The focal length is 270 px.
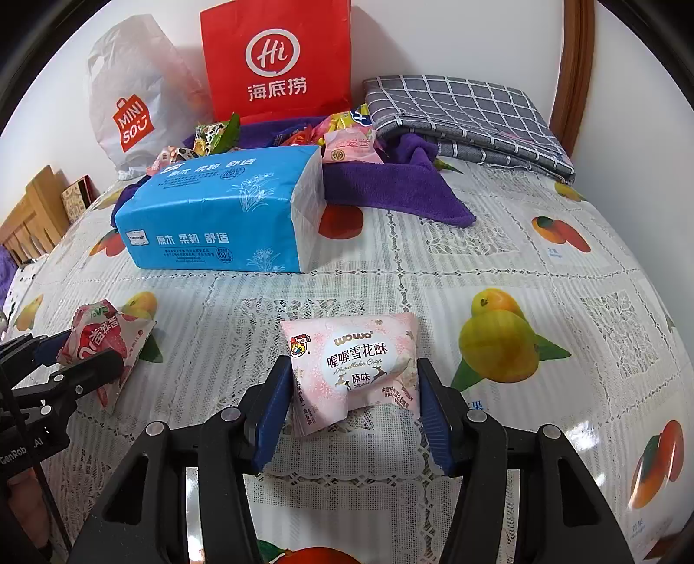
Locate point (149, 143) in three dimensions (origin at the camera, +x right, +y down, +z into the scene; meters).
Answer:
(-0.347, -0.260, 0.304)

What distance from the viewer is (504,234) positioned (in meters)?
0.198

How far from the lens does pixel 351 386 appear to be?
97 millimetres

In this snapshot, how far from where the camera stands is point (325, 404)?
0.320 feet

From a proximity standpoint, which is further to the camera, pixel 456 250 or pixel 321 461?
pixel 456 250

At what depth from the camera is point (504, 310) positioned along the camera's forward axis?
0.478 ft

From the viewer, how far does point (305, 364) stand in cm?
10.6

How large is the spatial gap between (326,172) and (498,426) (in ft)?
0.671

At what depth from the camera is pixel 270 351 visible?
0.130 metres

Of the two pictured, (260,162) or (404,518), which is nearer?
(404,518)

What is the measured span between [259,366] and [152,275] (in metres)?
0.132

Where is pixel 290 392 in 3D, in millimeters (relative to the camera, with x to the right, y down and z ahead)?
(-25, 40, 102)

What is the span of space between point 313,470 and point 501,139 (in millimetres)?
399

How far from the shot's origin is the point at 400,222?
0.668 feet

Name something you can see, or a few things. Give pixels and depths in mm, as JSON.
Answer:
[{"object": "pink crisp packet", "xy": [356, 369], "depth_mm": 100}]

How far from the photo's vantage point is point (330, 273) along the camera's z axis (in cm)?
16.8

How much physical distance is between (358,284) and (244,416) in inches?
4.13

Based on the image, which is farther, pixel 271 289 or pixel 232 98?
pixel 232 98
